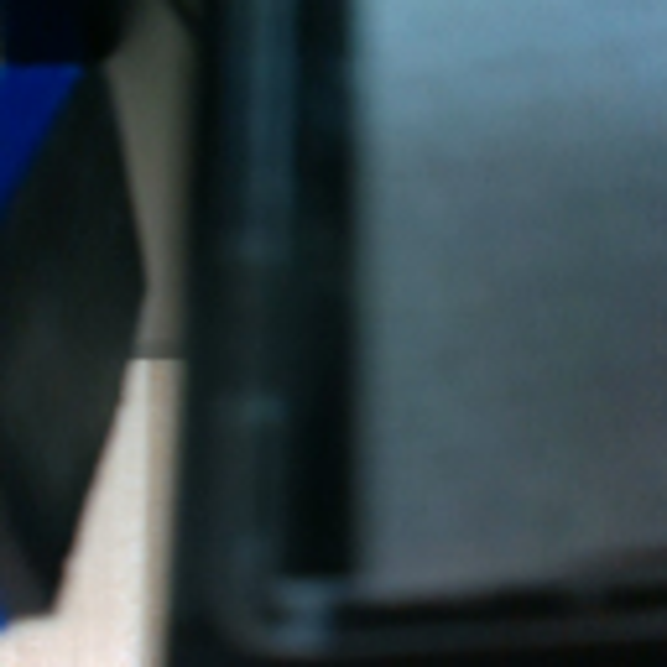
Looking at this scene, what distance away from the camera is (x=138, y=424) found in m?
0.17

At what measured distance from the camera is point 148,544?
6.66 inches

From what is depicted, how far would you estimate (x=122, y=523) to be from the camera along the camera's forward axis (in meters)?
0.17

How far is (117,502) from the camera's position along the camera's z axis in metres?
0.17

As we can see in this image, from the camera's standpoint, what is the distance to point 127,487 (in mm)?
171

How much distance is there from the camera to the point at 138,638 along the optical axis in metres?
0.17
